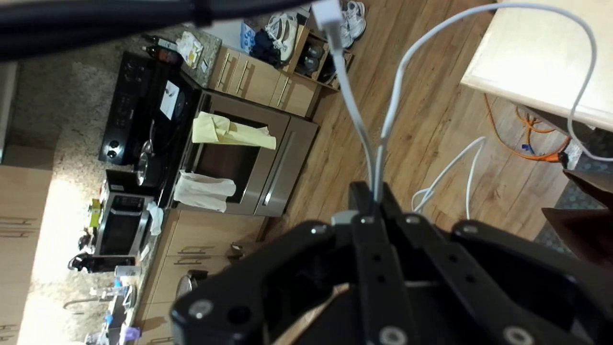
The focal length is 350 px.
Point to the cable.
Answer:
(394, 97)

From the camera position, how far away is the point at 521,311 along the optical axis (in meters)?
0.076

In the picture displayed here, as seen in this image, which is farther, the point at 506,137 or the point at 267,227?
the point at 267,227

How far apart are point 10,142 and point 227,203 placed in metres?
1.314

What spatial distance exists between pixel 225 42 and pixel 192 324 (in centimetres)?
264.5

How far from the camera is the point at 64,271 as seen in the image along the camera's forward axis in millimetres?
2536

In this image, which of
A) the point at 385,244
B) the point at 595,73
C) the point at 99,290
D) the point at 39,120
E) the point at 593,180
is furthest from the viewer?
the point at 99,290

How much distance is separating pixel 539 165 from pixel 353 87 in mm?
1207

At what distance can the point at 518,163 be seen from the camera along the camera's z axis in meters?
1.452

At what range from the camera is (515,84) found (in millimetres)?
724

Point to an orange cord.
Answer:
(507, 148)

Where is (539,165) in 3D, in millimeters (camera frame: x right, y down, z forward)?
(914, -31, 1392)

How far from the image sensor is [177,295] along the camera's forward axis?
2319 mm

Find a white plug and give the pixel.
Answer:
(328,15)

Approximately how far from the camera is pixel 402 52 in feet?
6.565

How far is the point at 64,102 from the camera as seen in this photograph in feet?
7.023

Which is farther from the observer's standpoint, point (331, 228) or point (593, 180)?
point (593, 180)

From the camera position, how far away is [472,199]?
1.578 m

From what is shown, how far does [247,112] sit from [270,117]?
0.542 ft

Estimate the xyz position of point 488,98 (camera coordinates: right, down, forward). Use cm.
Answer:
(80.9, -33.8, 158.4)
